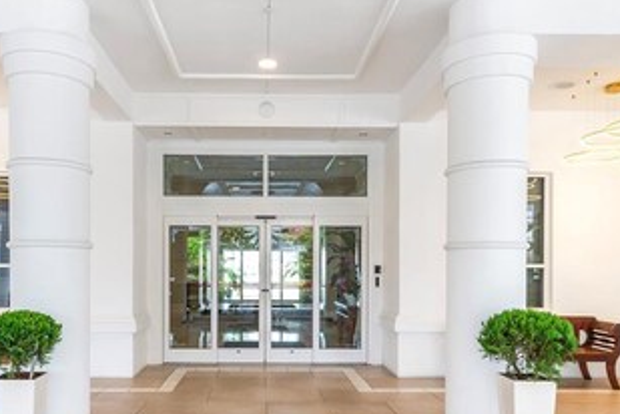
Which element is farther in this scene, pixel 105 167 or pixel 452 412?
pixel 105 167

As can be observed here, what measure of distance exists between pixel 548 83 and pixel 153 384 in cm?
578

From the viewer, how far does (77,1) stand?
4.83 metres

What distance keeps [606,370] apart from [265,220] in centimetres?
489

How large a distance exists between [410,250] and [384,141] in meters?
1.78

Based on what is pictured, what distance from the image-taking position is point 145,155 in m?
8.22

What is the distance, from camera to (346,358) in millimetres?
8401

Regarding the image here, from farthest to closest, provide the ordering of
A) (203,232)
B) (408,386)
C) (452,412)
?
1. (203,232)
2. (408,386)
3. (452,412)

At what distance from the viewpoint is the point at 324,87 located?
7120 mm

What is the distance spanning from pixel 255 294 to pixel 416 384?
2.82 metres

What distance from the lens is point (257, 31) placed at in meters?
5.53

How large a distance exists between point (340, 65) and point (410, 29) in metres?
1.01

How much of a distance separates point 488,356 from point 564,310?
13.7 ft

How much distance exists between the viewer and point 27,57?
4551mm

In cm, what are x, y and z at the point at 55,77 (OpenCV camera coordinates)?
(-205, -101, 459)

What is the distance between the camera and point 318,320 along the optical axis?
27.8 feet

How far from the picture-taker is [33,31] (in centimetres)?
460

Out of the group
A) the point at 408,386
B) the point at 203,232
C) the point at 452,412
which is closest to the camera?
the point at 452,412

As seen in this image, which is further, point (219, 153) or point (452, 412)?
point (219, 153)

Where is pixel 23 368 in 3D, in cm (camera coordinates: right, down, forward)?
(-222, 125, 409)

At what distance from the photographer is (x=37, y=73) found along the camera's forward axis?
14.9 ft

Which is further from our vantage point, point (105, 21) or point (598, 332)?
point (598, 332)

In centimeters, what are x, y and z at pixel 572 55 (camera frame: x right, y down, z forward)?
(226, -126, 547)
